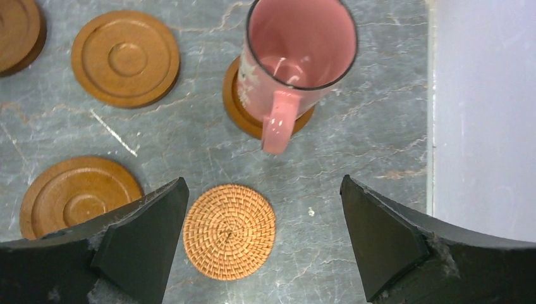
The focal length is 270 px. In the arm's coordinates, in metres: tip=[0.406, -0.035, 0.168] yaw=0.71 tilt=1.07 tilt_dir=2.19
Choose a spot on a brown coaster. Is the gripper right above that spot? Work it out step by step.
Brown coaster: at (229, 224)
Going straight down, the gripper lands at: (241, 192)
Gap right in the picture ≈ -0.012 m
Gap up in the picture ≈ -0.034 m
Picture right, in the arm's axes = (cos(yaw), sin(yaw)) = (cos(0.71), sin(0.71)) = (0.758, 0.652)
Picture up, in the arm's axes = (-sin(yaw), cos(yaw)) = (-0.652, 0.758)
Move = gap right * picture right + gap up * picture up = -0.012 * (0.758, 0.652) + (-0.034) * (-0.652, 0.758) = (0.013, -0.034) m
Goal = tip + move = (0.406, -0.035) + (0.013, -0.034) = (0.419, -0.069) m
Length of the move = sqrt(0.013^2 + (-0.034)^2) = 0.036 m
Lined up (within 0.02 m)? 0.036 >= 0.02, so no
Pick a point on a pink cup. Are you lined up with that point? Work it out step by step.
Pink cup: at (300, 40)
Going straight down, the gripper lands at: (241, 192)
Gap right in the picture ≈ 0.051 m
Gap up in the picture ≈ 0.149 m
Picture right, in the arm's axes = (cos(yaw), sin(yaw)) = (cos(0.71), sin(0.71)) = (0.758, 0.652)
Picture up, in the arm's axes = (-sin(yaw), cos(yaw)) = (-0.652, 0.758)
Move = gap right * picture right + gap up * picture up = 0.051 * (0.758, 0.652) + 0.149 * (-0.652, 0.758) = (-0.058, 0.146) m
Goal = tip + move = (0.406, -0.035) + (-0.058, 0.146) = (0.348, 0.111) m
Length of the move = sqrt((-0.058)^2 + 0.146^2) = 0.157 m
Lined up (within 0.02 m)? 0.157 >= 0.02, so no
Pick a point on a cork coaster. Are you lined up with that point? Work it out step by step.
Cork coaster: at (86, 186)
Going straight down, the gripper lands at: (241, 192)
Gap right in the picture ≈ -0.154 m
Gap up in the picture ≈ 0.003 m
Picture right, in the arm's axes = (cos(yaw), sin(yaw)) = (cos(0.71), sin(0.71)) = (0.758, 0.652)
Picture up, in the arm's axes = (-sin(yaw), cos(yaw)) = (-0.652, 0.758)
Move = gap right * picture right + gap up * picture up = -0.154 * (0.758, 0.652) + 0.003 * (-0.652, 0.758) = (-0.119, -0.098) m
Goal = tip + move = (0.406, -0.035) + (-0.119, -0.098) = (0.287, -0.133) m
Length of the move = sqrt((-0.119)^2 + (-0.098)^2) = 0.154 m
Lined up (within 0.02 m)? 0.154 >= 0.02, so no
